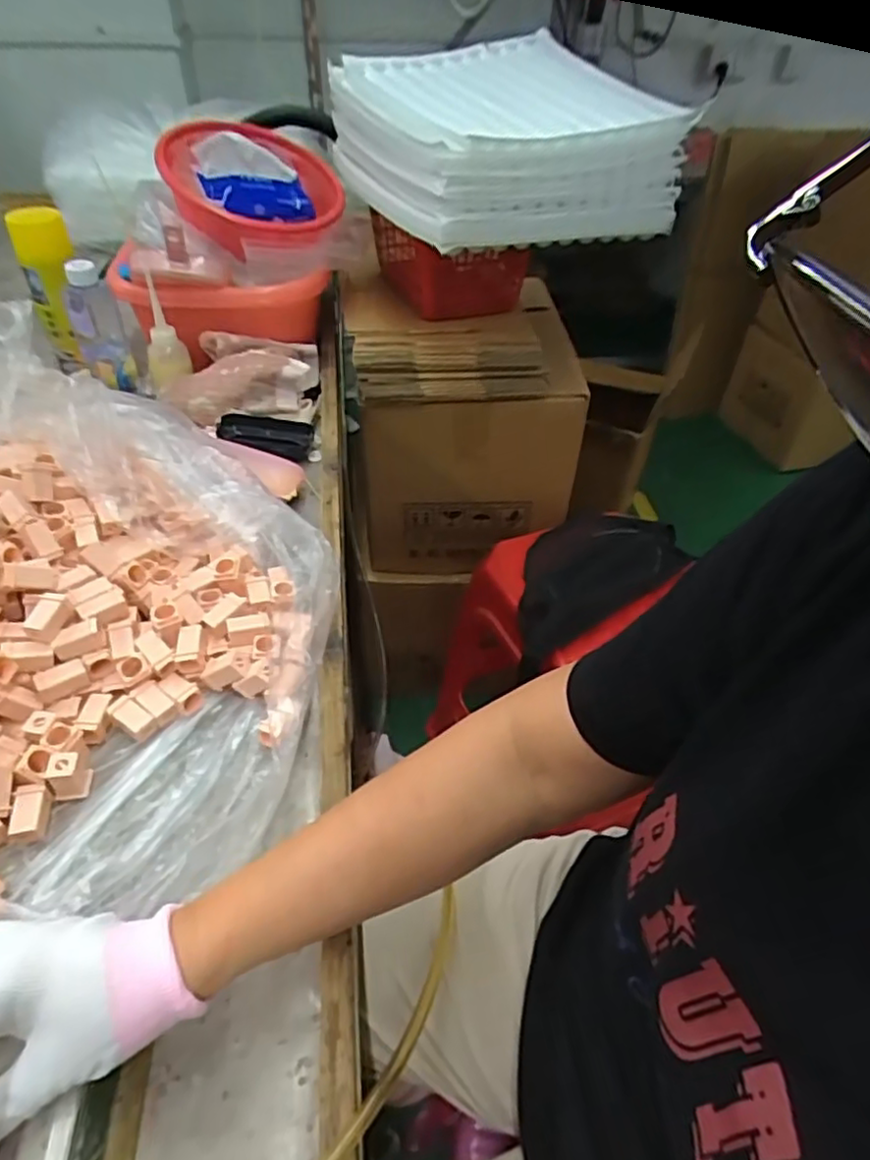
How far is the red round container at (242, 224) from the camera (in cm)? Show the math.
Endpoints: (165, 131), (323, 237)
Physical span ~ 24.1 cm
Span in pixels = sqrt((323 - 165)**2 + (237 - 131)**2) = 190 px
Focal length ~ 660 px
Depth = focal length * physical span / span in pixels = 660 * 24.1 / 190 = 83.7 cm
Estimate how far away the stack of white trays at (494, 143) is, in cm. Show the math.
Endpoints: (331, 148), (700, 119)
Physical span ~ 45.0 cm
Span in pixels = sqrt((700 - 331)**2 + (148 - 119)**2) = 370 px
Depth = focal length * physical span / span in pixels = 660 * 45.0 / 370 = 80.3 cm
